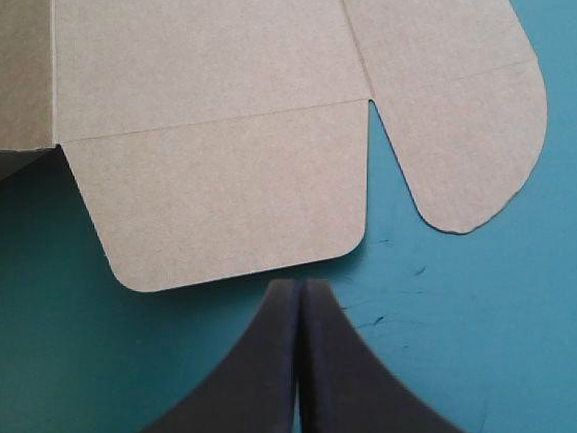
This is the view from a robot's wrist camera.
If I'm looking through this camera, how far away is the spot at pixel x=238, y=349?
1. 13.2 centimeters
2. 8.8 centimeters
2
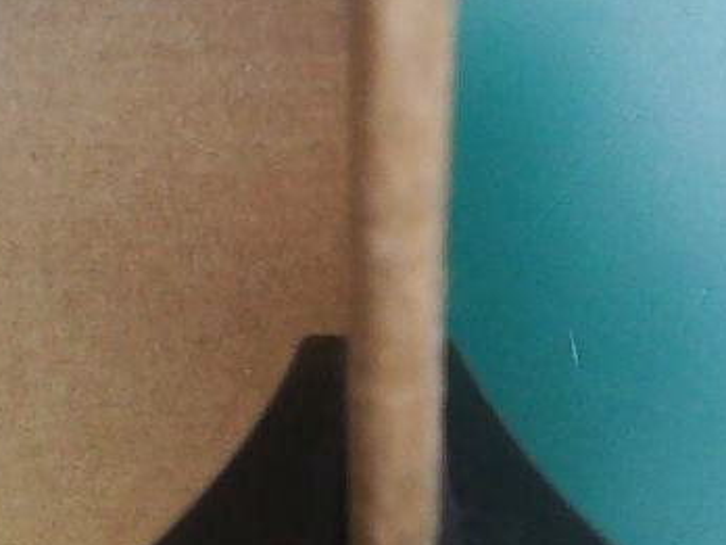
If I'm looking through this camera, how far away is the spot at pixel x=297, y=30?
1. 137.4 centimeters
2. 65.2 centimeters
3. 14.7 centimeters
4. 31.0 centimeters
3
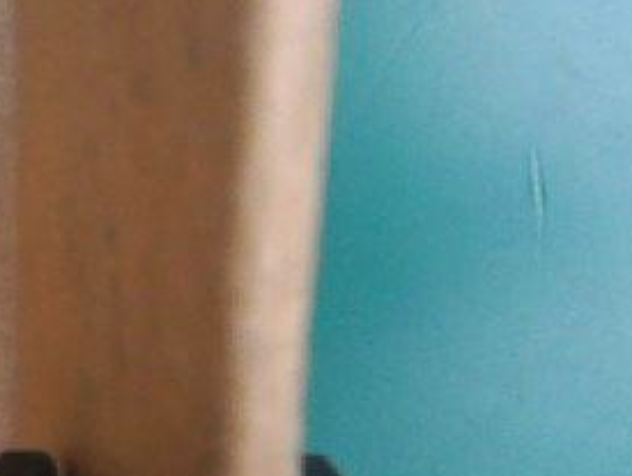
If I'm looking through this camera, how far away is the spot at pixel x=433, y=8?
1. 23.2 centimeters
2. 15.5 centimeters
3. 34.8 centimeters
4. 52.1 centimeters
2
